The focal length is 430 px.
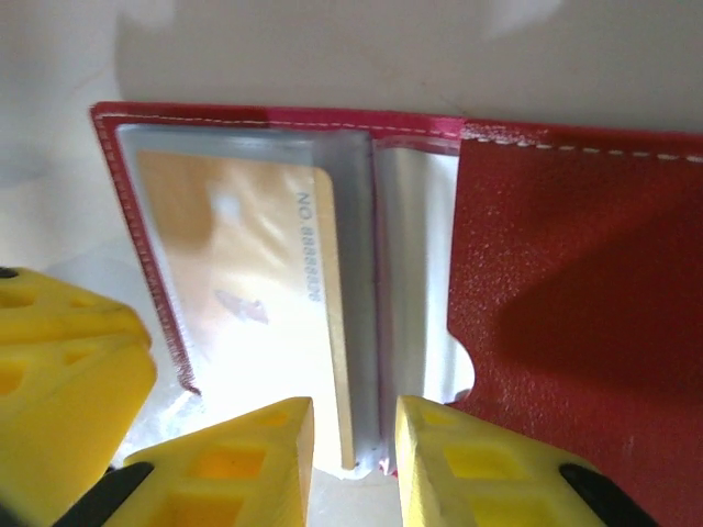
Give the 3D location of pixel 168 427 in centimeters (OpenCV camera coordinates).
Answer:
(-8.7, 7.9, 20.6)

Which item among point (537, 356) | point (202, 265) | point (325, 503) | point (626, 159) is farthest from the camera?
point (325, 503)

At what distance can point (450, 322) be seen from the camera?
3.48 inches

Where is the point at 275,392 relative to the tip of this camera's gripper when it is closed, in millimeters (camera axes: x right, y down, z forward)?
(-21, 1, 21)

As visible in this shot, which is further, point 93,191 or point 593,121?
point 93,191

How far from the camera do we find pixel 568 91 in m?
0.06

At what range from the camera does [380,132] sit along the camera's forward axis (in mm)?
78

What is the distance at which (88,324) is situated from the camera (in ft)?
0.36

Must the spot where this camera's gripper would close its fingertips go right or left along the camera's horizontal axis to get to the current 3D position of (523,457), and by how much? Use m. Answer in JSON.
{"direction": "right", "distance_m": 0.025}

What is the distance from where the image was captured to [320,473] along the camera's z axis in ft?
0.50

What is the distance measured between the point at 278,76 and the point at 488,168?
46 millimetres

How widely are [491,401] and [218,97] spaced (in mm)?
90

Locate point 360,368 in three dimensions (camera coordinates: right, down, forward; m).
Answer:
(0.003, 0.024, 0.099)

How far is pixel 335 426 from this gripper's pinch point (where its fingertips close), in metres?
0.02

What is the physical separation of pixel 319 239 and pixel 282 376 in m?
0.04

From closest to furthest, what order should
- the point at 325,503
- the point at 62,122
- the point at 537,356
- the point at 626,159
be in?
the point at 626,159 → the point at 537,356 → the point at 62,122 → the point at 325,503

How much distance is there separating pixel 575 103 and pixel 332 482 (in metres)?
0.14

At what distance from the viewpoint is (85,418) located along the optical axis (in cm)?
9.2

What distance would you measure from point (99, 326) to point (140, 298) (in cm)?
5.2

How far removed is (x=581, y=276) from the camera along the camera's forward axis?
0.07 m

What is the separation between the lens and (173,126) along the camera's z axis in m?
0.10

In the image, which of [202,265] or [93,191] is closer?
[202,265]

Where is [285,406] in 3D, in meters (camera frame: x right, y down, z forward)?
(-0.012, 0.028, 0.084)

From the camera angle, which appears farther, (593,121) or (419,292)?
(419,292)

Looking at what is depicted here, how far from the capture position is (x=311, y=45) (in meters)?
0.08

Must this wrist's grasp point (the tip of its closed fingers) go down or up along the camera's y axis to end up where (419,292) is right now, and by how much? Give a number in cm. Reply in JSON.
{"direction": "up", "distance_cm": 2.8}

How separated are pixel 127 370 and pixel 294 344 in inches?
1.63
